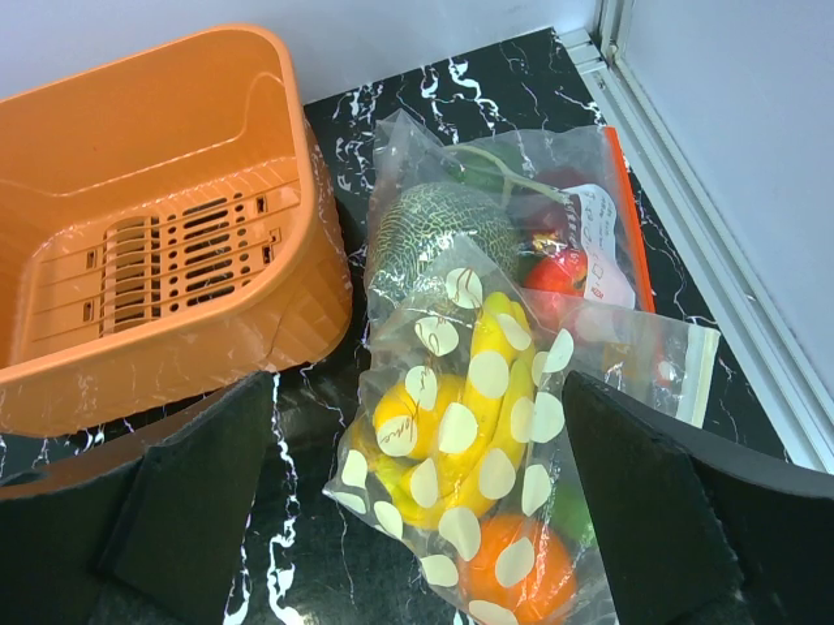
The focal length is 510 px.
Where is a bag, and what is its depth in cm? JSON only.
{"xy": [542, 198], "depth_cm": 39.7}
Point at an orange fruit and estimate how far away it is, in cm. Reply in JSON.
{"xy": [545, 589], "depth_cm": 29.5}
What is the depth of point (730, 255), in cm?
44.7
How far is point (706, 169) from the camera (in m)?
0.469
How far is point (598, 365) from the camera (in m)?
0.281
